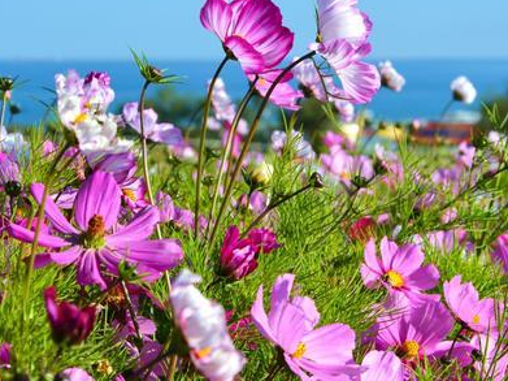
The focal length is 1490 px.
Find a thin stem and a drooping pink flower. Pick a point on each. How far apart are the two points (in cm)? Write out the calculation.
Thin stem: pixel (252, 137), depth ~ 68.7 cm
Drooping pink flower: pixel (100, 234), depth ~ 65.5 cm
Gap in the image plane ~ 7.6 cm
Depth gap = 68.7 - 65.5 = 3.2 cm
Distance = sqrt(gap in the image plane**2 + depth gap**2) = sqrt(7.6**2 + 3.2**2) = 8.2 cm
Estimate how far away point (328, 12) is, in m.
0.705
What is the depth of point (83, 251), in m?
0.659
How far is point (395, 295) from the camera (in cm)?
75.2
